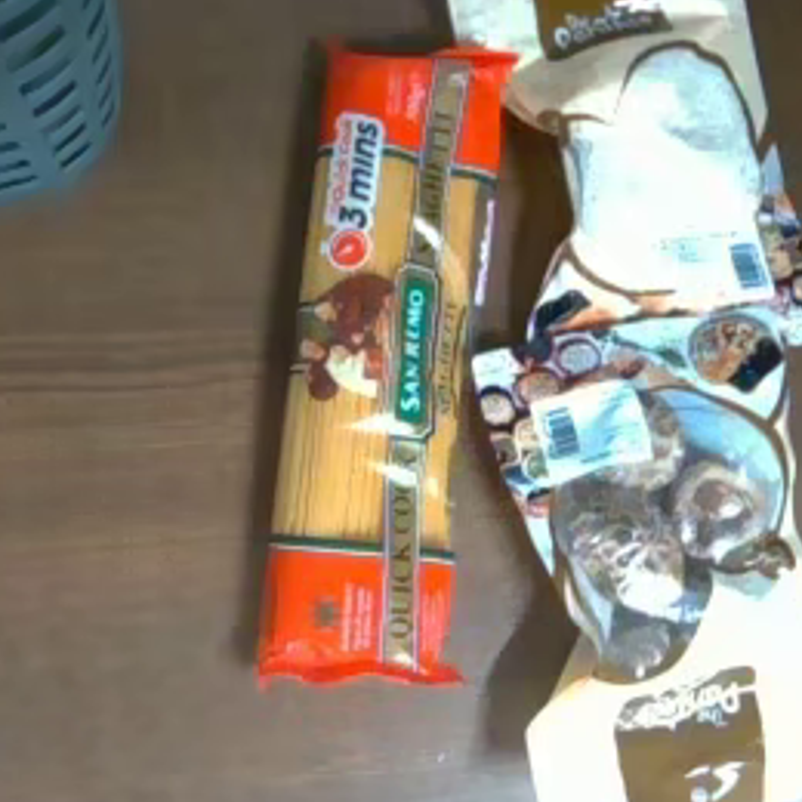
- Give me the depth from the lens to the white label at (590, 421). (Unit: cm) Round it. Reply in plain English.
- Judging by eye, the white label at (590, 421) is 47 cm from the camera.
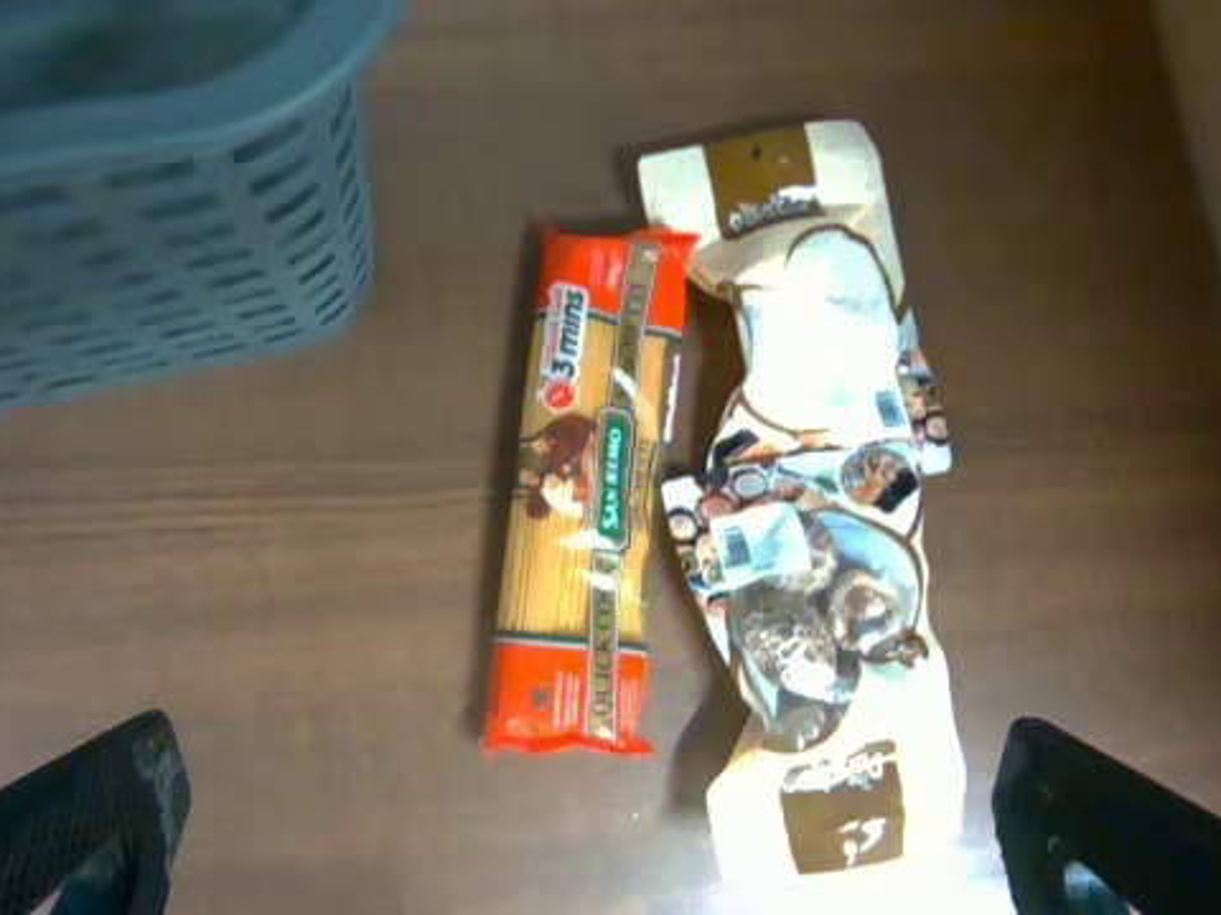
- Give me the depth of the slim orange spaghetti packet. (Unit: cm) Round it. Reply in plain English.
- Judging by eye, the slim orange spaghetti packet is 47 cm from the camera.
